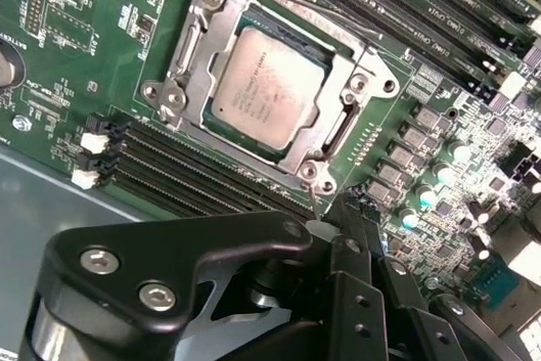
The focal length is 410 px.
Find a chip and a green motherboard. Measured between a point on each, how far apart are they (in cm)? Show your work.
Chip: pixel (268, 89), depth: about 17.7 cm
Green motherboard: pixel (425, 145), depth: about 19.4 cm
Offset in the image plane: about 7.6 cm
Depth offset = 19.4 - 17.7 = 1.7 cm
Total distance = sqrt(offset in the image plane^2 + depth offset^2) = sqrt(7.6^2 + 1.7^2) = 7.8 cm
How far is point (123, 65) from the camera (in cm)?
18.2
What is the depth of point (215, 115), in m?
0.184
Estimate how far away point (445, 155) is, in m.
0.196
